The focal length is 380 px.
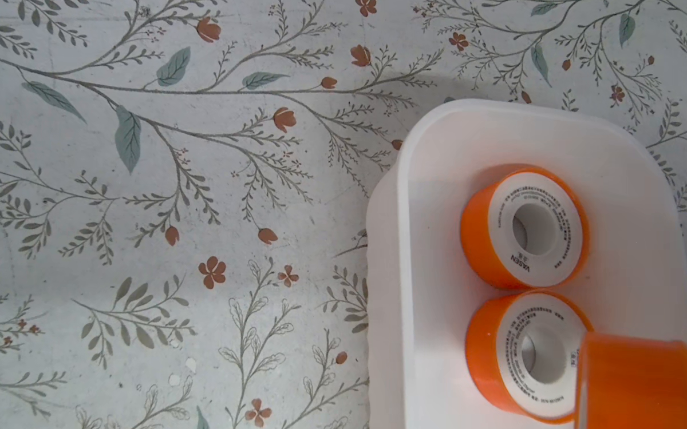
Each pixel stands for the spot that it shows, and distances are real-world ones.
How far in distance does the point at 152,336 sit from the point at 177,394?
33 millimetres

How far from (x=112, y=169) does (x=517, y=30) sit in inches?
12.09

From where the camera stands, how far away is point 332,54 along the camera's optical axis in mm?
277

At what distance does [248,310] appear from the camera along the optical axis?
0.703ft

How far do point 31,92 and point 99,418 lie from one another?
178 mm

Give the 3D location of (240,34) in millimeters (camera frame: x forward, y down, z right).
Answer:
(258, -110, -69)

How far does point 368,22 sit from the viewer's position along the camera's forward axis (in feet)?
0.964

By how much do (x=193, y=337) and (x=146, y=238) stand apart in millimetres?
59

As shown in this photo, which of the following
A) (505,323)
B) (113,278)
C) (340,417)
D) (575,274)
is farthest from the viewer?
(575,274)

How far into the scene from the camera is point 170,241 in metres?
0.209

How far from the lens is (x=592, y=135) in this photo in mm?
244

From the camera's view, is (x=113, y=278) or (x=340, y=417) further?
(x=340, y=417)

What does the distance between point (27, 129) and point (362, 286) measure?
21.4 centimetres

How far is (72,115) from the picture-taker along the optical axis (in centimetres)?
20.8

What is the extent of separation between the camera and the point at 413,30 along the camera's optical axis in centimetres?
30.4

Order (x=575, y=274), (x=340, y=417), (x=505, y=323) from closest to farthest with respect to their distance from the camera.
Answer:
(x=340, y=417), (x=505, y=323), (x=575, y=274)

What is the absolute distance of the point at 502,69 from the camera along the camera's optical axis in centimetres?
32.1

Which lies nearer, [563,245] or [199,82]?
[199,82]

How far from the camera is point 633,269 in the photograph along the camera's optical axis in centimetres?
25.2

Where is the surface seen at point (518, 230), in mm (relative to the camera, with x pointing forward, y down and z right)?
(274, 11, 109)

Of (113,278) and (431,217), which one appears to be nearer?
(113,278)

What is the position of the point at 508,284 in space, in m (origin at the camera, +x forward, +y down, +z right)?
(0.256, 0.042, 0.098)

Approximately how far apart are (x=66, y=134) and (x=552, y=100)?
0.335m
